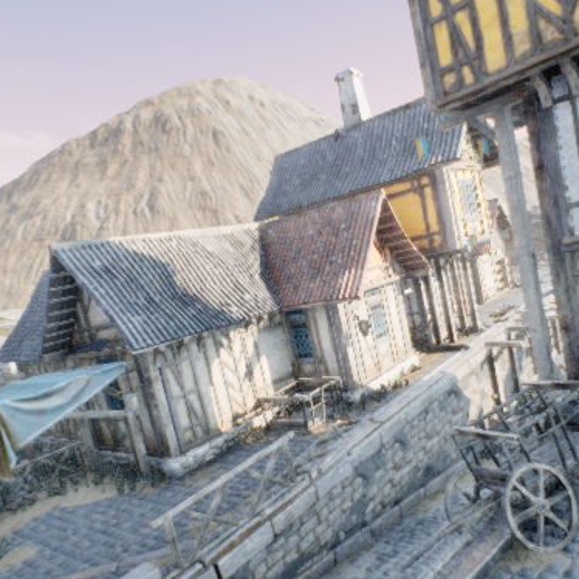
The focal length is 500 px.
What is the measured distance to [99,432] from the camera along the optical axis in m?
15.2

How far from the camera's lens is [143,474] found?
42.2 ft

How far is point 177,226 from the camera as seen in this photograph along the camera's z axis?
78403mm

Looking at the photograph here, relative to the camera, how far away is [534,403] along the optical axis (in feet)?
30.9

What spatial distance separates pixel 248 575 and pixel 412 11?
35.9 ft

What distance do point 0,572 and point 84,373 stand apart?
423 centimetres

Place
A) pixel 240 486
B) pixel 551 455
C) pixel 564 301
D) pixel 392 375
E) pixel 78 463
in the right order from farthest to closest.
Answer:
pixel 392 375, pixel 78 463, pixel 240 486, pixel 564 301, pixel 551 455

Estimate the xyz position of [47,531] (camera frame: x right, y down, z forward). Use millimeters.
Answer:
(-5330, 5421, 11301)

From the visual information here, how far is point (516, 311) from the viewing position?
75.4 ft

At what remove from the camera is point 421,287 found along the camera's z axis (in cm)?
1988

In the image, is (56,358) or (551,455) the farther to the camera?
(56,358)

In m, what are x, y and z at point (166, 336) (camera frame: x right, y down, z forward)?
(-3.05, 1.23, 12.83)

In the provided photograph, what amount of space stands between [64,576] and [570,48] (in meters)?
12.3

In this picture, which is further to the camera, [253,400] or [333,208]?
[333,208]

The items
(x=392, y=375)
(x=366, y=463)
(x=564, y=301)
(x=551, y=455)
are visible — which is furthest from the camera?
(x=392, y=375)

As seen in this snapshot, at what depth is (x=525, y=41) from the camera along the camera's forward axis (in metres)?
8.00

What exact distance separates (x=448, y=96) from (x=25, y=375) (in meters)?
15.8

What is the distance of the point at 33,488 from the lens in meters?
13.7

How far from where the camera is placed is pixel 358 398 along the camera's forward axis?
1499 cm

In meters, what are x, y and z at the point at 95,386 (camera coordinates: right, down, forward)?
(-4.59, 2.36, 12.26)

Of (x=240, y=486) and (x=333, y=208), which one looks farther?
(x=333, y=208)

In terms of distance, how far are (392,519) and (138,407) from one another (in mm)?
7040

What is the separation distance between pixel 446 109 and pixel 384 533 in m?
9.70
